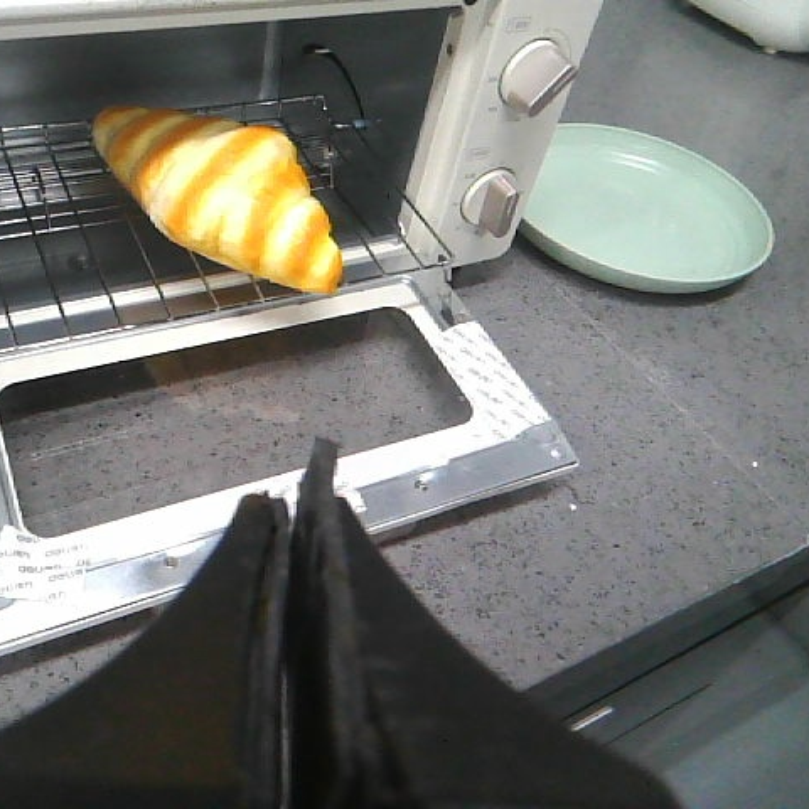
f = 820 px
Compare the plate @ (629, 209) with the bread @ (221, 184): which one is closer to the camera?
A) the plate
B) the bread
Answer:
B
